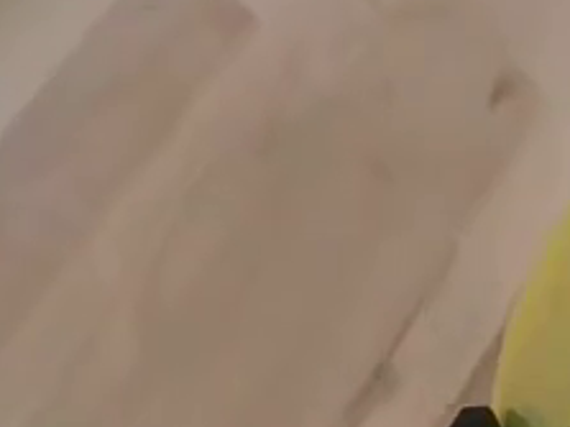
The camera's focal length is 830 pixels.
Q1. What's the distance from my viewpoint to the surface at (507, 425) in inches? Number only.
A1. 3.6

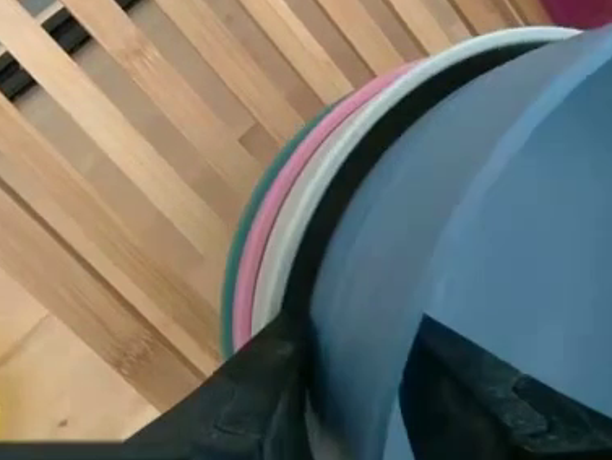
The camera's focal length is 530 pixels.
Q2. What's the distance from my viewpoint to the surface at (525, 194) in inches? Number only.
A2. 5.9

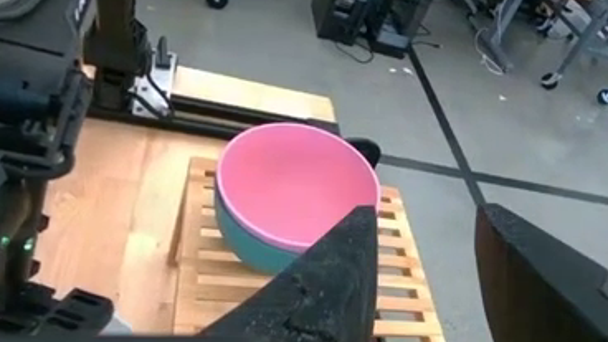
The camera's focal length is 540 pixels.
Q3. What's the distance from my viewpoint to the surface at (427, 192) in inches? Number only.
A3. 95.3

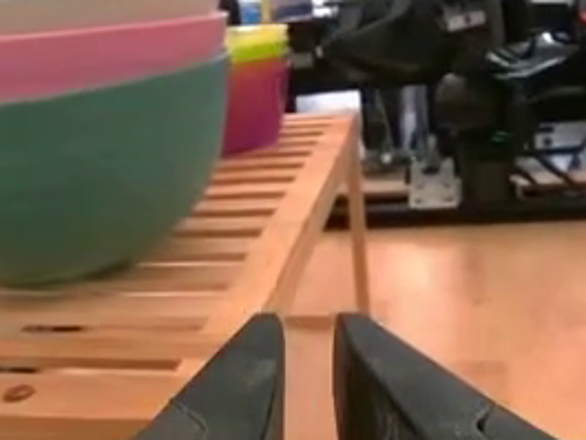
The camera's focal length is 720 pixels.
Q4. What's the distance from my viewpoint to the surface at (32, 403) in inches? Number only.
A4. 7.1

